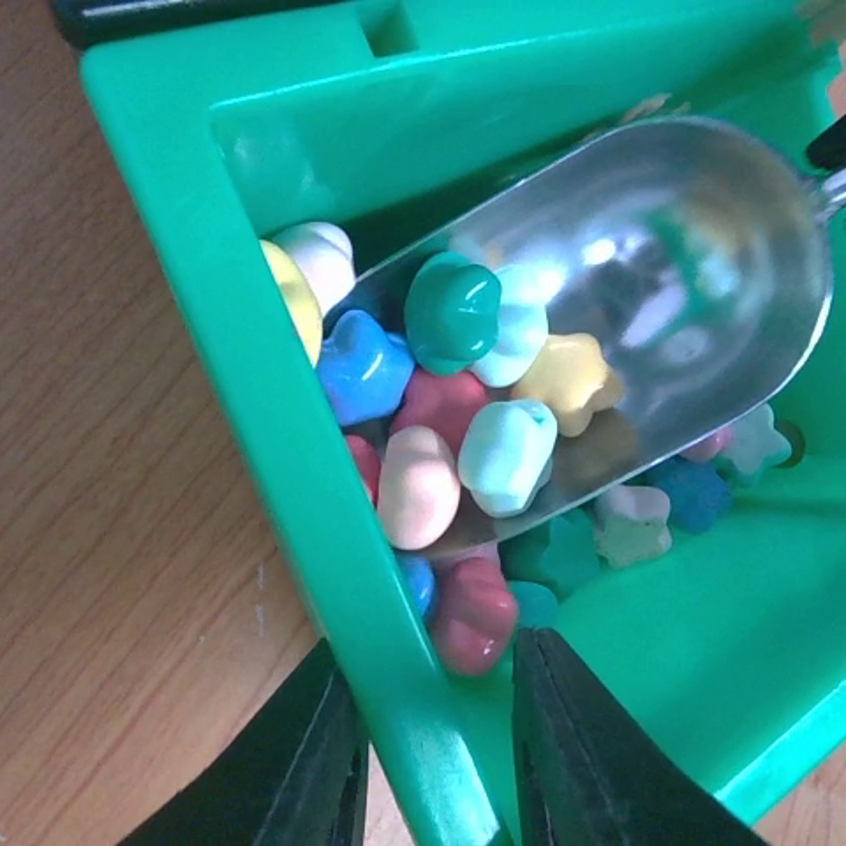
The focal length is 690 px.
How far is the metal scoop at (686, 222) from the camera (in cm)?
12.8
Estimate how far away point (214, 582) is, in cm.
14.4
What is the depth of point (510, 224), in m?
0.136
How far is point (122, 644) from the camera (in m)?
0.136
